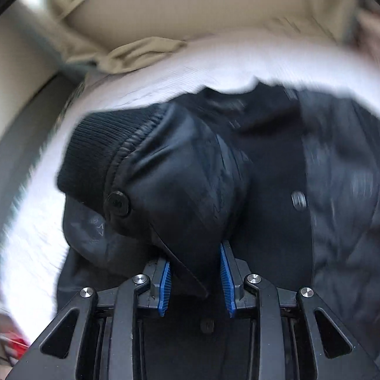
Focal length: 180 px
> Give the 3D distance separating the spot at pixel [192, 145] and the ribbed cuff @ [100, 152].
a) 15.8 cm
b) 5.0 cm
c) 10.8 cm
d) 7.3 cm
b
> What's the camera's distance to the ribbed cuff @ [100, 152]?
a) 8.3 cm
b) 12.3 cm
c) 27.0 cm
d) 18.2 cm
a
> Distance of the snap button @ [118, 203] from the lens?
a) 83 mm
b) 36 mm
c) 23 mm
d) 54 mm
a
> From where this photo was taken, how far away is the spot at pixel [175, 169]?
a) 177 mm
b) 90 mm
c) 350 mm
b
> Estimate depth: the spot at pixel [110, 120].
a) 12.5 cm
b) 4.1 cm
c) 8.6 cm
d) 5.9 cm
c
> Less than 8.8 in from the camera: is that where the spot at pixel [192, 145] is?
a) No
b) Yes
b
